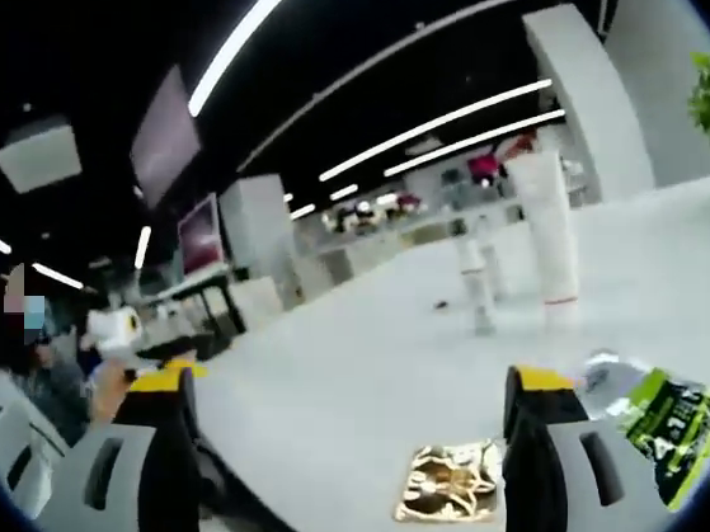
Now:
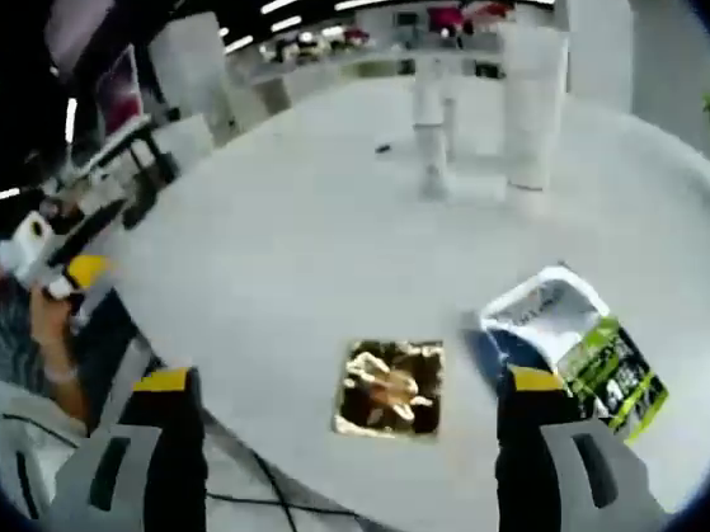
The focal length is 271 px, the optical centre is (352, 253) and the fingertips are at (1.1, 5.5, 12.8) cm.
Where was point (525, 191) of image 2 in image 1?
[561, 305]
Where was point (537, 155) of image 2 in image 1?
[565, 267]
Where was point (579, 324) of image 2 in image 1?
[626, 389]
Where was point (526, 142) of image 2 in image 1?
[552, 257]
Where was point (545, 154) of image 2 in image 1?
[571, 263]
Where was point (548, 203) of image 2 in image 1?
[585, 312]
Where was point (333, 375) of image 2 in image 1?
[398, 476]
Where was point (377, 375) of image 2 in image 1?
[441, 472]
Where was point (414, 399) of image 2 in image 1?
[476, 487]
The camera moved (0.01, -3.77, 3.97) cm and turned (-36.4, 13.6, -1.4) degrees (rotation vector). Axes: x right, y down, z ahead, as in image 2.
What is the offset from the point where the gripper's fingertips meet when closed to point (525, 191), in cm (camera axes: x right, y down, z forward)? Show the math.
Match in image 1: (561, 305)
Lens distortion: too large to triangulate
Depth by eye ≈ 21.1 cm
Right of the camera ≈ 16.2 cm
Down from the camera ≈ -5.8 cm
Offset = (right, down, depth) − fingertips = (16.2, -5.8, 21.1) − (1.1, 5.5, 12.8) = (15.1, -11.3, 8.3) cm
Would closing now pinch that exact spot? no
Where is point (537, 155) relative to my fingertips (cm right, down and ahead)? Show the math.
Match in image 1: (565, 267)
Lens distortion: too large to triangulate
Depth by eye ≈ 18.2 cm
Right of the camera ≈ 16.0 cm
Down from the camera ≈ -8.5 cm
Offset = (right, down, depth) − fingertips = (16.0, -8.5, 18.2) − (1.1, 5.5, 12.8) = (14.9, -14.0, 5.4) cm
Would closing now pinch that exact spot? no
